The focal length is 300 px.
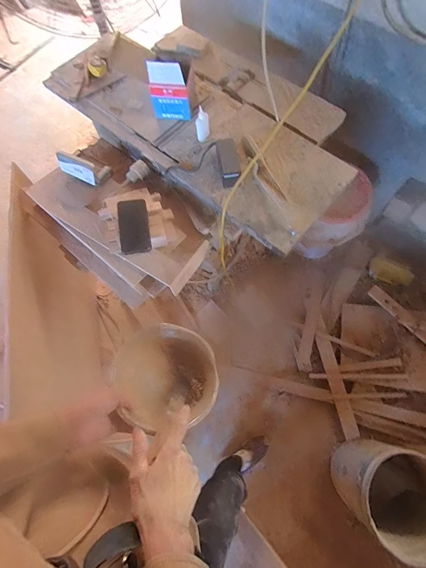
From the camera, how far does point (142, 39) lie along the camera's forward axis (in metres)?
1.180

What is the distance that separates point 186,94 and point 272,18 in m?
0.607

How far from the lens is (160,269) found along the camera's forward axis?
78.7cm

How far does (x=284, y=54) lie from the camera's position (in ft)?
3.671

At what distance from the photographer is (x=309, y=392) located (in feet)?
4.115

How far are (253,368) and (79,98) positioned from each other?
1.169m

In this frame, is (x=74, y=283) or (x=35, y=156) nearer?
(x=74, y=283)

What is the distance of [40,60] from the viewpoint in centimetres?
196.2

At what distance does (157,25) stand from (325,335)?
1.426 m

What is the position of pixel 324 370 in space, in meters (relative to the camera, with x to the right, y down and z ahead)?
(0.479, 0.369, 1.252)

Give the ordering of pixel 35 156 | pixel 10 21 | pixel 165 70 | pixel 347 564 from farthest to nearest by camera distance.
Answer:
pixel 10 21 > pixel 35 156 > pixel 347 564 > pixel 165 70

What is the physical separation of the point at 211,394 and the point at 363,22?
119.0 centimetres

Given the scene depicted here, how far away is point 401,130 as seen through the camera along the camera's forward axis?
107.7 centimetres

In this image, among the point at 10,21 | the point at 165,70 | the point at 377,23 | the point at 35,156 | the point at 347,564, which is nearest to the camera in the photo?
the point at 165,70

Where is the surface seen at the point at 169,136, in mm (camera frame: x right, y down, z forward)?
(-129, -439, 884)

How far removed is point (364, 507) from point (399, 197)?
3.860 ft

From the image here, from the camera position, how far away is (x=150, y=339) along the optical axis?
550mm

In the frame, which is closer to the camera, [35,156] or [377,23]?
[377,23]

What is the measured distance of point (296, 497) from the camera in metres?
1.195

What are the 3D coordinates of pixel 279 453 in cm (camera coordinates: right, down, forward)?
(29.7, 75.6, 130.9)

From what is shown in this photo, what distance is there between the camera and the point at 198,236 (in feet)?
2.925

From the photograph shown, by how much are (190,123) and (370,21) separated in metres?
0.645
